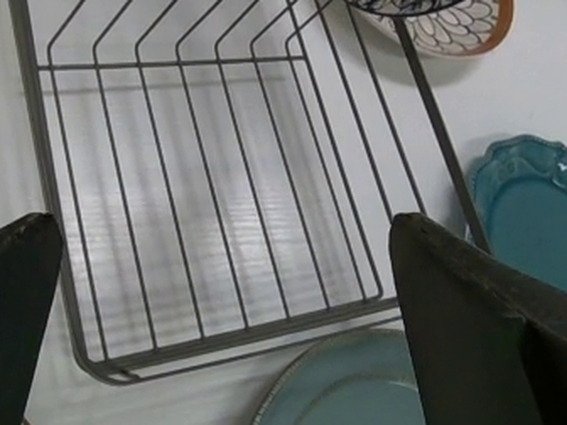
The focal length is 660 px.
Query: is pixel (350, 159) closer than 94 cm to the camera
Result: Yes.
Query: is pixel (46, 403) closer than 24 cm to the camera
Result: No.
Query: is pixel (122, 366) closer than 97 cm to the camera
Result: Yes.
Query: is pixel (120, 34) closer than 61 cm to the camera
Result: Yes.
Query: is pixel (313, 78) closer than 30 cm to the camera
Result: No.
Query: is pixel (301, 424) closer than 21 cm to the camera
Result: No.
